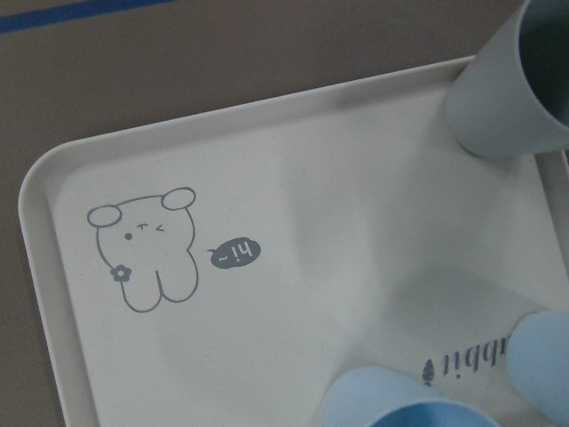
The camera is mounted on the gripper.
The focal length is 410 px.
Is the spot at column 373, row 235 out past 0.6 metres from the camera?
Nope.
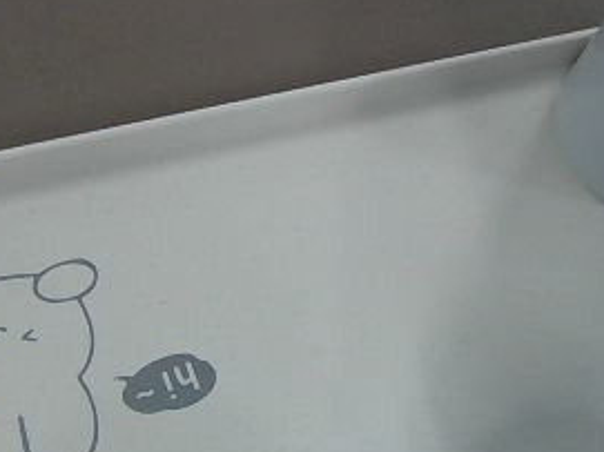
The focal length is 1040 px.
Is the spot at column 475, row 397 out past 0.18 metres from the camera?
Yep.
